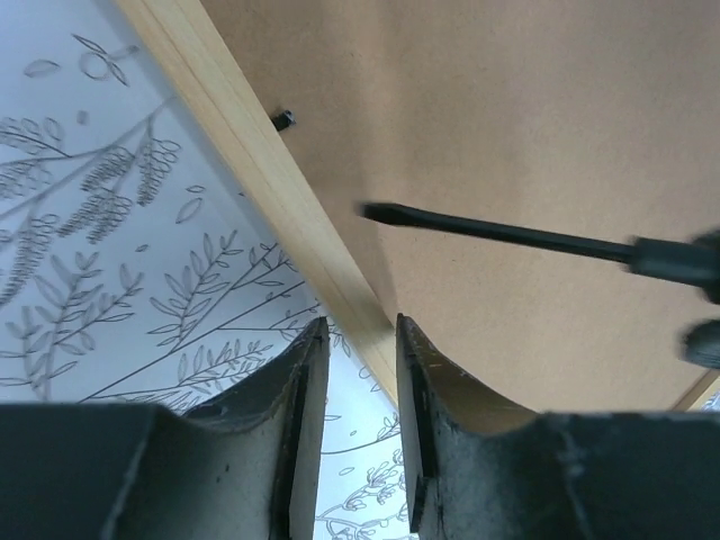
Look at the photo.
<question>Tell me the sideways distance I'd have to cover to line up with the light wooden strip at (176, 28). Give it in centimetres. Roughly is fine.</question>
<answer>Left by 4 cm</answer>
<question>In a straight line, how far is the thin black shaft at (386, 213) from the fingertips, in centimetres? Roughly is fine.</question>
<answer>4 cm</answer>
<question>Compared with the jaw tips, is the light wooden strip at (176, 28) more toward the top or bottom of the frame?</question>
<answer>Top</answer>
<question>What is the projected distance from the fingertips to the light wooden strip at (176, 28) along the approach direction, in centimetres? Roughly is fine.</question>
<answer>2 cm</answer>
